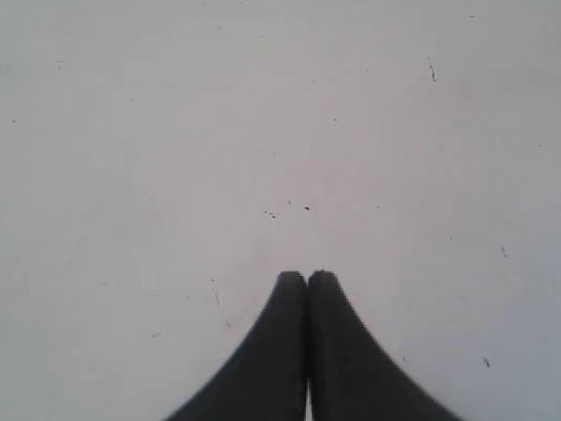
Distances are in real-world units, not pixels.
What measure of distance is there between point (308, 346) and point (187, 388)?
0.561 ft

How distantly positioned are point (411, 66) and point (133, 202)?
27.7 cm

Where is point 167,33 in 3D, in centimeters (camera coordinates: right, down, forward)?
(-10.8, -17.1, 49.6)

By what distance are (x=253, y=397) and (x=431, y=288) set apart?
0.765 ft

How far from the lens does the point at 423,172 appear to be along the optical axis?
357mm

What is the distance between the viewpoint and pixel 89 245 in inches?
12.07

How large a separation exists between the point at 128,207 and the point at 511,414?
236 millimetres

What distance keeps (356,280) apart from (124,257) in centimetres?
13.1

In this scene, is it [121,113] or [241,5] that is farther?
[241,5]

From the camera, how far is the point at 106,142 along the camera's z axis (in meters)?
0.376

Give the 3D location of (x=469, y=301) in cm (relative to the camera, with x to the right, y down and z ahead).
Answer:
(10.1, 4.9, 28.2)

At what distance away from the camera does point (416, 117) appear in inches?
15.91

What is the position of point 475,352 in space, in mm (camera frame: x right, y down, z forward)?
(96, 70, 261)

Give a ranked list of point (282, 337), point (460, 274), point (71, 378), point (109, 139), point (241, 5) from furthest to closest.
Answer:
point (241, 5) → point (109, 139) → point (460, 274) → point (71, 378) → point (282, 337)

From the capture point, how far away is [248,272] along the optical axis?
0.964ft

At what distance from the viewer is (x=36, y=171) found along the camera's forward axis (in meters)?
0.351

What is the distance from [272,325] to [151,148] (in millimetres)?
299

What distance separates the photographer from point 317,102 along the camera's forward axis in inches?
16.40

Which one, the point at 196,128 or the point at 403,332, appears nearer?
the point at 403,332

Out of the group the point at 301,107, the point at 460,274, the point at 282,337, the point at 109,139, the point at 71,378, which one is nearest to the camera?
the point at 282,337

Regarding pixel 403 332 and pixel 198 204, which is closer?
pixel 403 332

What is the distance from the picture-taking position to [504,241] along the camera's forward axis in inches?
12.34

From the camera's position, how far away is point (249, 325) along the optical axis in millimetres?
271
